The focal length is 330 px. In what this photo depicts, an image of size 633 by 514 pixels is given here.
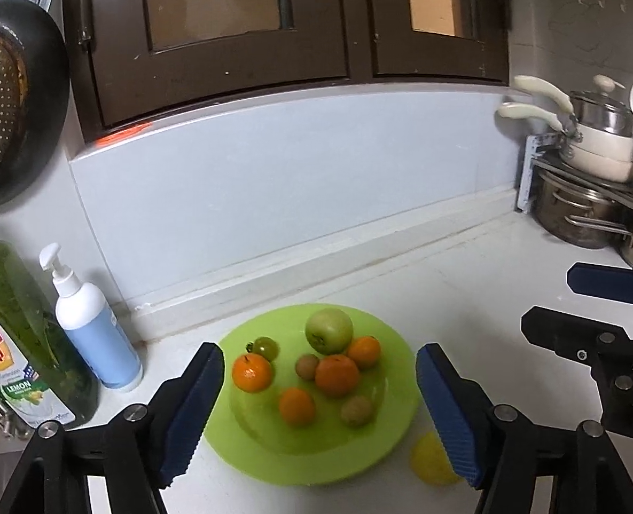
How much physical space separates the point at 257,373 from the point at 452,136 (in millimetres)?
440

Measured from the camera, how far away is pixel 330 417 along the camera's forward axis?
27.9cm

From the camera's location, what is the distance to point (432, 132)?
1.458 ft

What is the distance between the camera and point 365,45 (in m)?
0.405

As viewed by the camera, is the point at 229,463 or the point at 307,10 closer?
the point at 229,463

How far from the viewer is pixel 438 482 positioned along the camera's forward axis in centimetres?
19.3

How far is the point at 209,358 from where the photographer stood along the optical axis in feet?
0.336

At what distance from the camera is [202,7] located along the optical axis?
1.019ft

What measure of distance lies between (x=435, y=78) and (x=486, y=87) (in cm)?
11.5

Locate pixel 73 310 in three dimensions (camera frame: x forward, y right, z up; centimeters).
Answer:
(25.1, -23.5, -5.0)

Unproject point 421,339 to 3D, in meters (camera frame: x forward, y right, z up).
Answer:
(0.355, 0.121, -0.094)

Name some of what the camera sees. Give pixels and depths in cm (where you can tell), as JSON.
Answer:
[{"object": "green dish soap bottle", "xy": [10, 331]}, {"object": "small green tomato", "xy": [264, 348], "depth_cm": 33.2}, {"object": "green plate", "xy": [264, 449], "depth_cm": 24.8}, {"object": "citrus", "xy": [429, 459], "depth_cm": 20.0}, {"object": "white pump bottle", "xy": [94, 326], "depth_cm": 26.4}, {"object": "green apple", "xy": [328, 331], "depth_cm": 32.3}]

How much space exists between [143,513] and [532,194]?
2.380ft

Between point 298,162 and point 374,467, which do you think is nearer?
point 374,467

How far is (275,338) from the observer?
366 mm

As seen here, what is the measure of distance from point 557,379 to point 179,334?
46.4 cm

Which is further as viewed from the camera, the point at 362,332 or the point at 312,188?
the point at 312,188

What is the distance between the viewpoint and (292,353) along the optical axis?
351mm
